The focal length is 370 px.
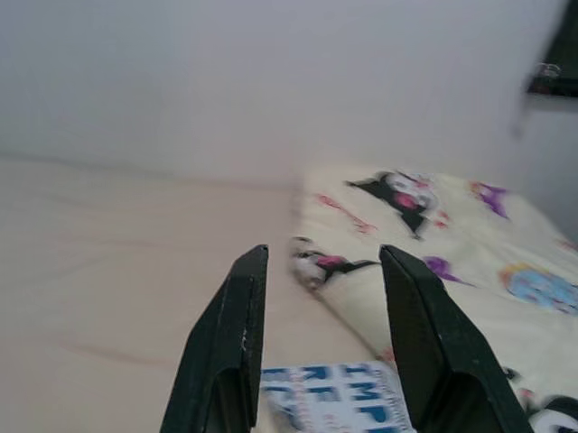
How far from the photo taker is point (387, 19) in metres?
0.846

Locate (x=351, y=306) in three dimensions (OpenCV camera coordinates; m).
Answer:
(0.100, 0.153, 0.584)

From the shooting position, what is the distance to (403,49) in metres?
0.873

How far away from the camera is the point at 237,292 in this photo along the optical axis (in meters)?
0.082

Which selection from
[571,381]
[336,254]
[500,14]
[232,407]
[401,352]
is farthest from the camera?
[500,14]

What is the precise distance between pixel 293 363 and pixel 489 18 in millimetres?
875

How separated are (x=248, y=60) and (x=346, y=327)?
66.2cm

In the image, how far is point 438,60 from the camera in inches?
34.79

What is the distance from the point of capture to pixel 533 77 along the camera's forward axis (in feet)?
2.947

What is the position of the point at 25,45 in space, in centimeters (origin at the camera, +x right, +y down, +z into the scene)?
(-65.3, -41.0, 89.3)

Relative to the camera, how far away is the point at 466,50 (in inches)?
34.37

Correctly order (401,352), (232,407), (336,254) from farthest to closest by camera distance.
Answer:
1. (336,254)
2. (401,352)
3. (232,407)

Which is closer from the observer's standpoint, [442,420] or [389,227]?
[442,420]

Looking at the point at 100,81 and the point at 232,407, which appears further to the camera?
the point at 100,81

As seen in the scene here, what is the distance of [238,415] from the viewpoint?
72mm

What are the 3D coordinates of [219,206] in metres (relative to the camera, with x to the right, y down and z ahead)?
(-0.175, -0.013, 0.918)

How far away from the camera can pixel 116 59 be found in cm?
90.0

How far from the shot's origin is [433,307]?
79 millimetres

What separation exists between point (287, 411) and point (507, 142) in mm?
899

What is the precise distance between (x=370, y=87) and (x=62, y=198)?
0.808 meters

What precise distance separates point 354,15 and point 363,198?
1.398ft

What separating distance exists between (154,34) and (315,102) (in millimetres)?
423
